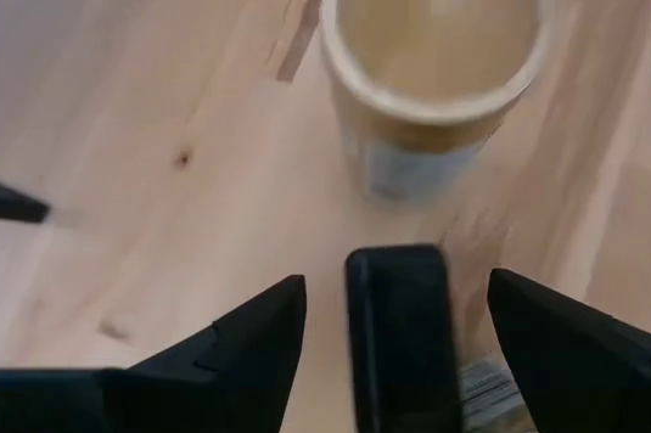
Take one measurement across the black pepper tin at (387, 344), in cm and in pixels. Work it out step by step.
True span ≈ 3.0 cm
Opposite edges: (351, 347), (454, 339)
Apparent span = sqrt((454 - 351)^2 + (347 - 339)^2) = 103 px
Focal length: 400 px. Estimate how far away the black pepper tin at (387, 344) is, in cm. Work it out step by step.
Depth = focal length * true span / apparent span = 400 * 3.0 / 103 = 11.7 cm
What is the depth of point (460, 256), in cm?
19.9
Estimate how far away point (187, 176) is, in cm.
20.9
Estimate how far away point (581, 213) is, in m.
0.201
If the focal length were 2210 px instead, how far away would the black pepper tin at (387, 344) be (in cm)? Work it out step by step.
Depth = focal length * true span / apparent span = 2210 * 3.0 / 103 = 64.4 cm
